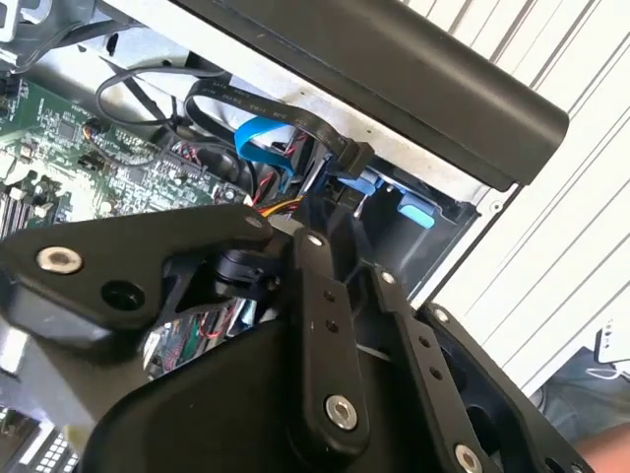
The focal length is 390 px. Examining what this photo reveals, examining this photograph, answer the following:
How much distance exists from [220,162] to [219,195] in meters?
0.027

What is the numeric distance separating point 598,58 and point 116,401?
383 mm

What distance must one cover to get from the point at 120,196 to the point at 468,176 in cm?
27.6

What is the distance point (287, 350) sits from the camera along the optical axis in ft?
0.261

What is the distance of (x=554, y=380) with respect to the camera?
70.5 cm

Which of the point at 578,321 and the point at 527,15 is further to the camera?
the point at 578,321

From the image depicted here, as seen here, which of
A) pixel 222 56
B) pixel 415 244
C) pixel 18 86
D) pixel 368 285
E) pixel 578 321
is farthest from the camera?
pixel 578 321

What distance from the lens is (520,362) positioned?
0.426 m

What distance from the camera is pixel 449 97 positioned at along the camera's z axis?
141 mm

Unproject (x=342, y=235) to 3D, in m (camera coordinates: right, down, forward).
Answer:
(0.010, 0.000, 0.141)

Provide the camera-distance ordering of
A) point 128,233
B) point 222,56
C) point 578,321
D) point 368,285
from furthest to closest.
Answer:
point 578,321 → point 222,56 → point 368,285 → point 128,233

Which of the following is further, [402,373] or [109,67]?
[109,67]

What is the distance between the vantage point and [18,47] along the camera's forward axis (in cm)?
14.9

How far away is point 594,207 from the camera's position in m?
0.349

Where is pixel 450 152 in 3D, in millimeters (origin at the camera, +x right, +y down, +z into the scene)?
(53, -32, 150)

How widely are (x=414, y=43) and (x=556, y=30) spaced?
0.763ft

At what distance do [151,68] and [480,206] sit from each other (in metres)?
0.175

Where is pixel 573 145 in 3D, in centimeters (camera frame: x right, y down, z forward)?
(22.0, -7.7, 32.7)

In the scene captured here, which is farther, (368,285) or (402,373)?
(368,285)

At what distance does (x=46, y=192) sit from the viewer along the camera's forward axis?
1.042 ft

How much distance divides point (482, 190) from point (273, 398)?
126 millimetres

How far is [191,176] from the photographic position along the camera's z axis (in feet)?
1.022

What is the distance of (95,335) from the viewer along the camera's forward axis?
62 millimetres
